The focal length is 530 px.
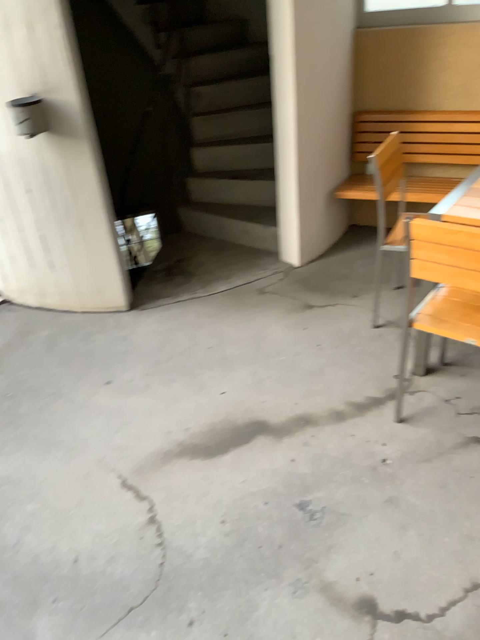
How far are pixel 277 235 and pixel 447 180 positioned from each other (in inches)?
42.5

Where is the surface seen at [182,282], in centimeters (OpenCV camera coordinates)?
(-35, -19, 332)

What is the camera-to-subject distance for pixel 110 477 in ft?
6.41

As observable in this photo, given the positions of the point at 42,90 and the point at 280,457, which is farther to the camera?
the point at 42,90

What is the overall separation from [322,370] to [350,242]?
1.50 m

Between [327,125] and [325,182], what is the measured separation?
0.35 m

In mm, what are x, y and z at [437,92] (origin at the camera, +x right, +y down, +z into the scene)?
(1186, -1317, 3186)

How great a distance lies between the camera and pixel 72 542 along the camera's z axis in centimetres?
173

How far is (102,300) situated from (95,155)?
0.79 metres

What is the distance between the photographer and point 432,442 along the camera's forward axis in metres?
1.97

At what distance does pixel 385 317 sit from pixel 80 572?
1851 millimetres

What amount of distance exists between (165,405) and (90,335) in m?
0.77

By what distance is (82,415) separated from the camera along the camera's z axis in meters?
2.28

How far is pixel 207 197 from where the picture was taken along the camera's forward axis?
3.99 meters

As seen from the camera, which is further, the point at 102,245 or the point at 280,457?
the point at 102,245

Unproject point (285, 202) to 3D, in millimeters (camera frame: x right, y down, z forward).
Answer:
(276, -661, 3188)

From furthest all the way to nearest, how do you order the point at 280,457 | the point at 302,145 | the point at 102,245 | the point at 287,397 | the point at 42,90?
the point at 302,145, the point at 102,245, the point at 42,90, the point at 287,397, the point at 280,457

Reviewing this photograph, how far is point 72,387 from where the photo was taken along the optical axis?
2.45 meters

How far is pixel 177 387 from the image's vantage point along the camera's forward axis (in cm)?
240

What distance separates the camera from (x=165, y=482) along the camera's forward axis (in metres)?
1.91

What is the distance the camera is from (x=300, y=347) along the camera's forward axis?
8.53 feet

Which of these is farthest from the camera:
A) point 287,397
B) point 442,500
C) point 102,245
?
point 102,245

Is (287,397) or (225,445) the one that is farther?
(287,397)
